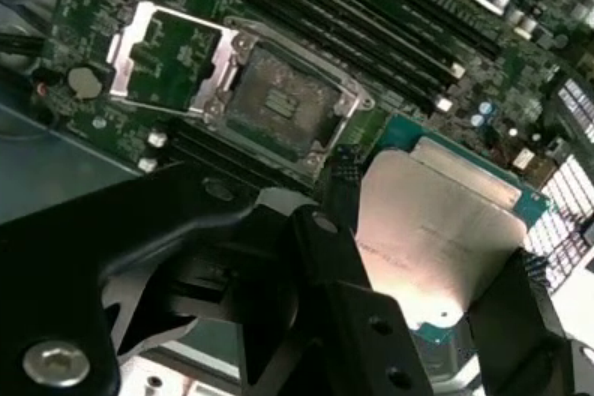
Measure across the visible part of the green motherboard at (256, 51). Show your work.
Real span ≈ 32.4 cm
Opposite edges: (45, 51), (569, 51)
Span in pixels = 569 − 45 = 524 px
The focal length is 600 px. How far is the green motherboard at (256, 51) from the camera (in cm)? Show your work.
Distance from the camera = focal length × real span / span in pixels = 600 × 32.4 / 524 = 37.1 cm
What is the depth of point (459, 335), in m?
0.371
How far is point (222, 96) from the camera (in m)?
0.376
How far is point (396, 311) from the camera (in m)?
0.092
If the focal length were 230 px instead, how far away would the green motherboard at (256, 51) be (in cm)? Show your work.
Distance from the camera = focal length × real span / span in pixels = 230 × 32.4 / 524 = 14.2 cm
